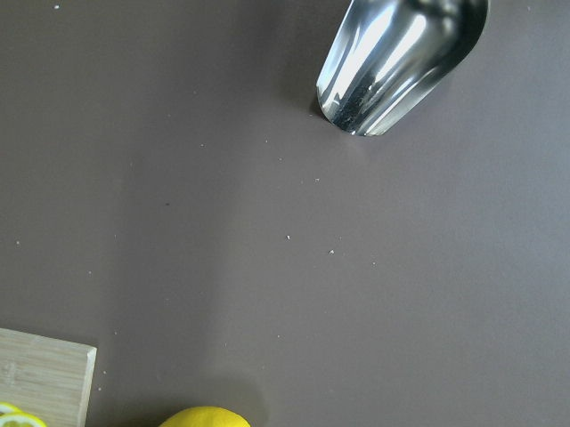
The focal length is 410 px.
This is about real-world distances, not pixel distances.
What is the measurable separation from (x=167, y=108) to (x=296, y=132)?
11.0 cm

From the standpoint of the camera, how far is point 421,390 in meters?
0.368

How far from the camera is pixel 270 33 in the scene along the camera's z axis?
0.344 m

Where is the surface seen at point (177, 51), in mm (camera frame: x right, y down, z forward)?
(-90, -134, 343)

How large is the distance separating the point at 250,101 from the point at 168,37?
3.37 inches

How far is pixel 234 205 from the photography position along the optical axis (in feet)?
1.158

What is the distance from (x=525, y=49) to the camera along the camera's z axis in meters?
0.348

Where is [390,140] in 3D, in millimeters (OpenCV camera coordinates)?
(89, -62, 351)

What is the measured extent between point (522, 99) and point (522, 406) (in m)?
0.273

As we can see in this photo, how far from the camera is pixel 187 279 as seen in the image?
357 millimetres

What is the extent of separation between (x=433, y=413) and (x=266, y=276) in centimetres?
19.5

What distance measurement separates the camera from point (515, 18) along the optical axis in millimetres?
346

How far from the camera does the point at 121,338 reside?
1.182 feet

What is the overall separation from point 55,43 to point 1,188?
0.428ft

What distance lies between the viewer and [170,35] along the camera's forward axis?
0.342 meters

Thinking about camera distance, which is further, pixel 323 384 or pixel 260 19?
pixel 323 384

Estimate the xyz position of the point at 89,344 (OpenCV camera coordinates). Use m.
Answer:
(-0.172, 0.116, 0.360)

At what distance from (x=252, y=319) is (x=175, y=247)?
92mm

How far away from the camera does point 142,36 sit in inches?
13.45

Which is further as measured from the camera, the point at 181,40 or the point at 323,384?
the point at 323,384
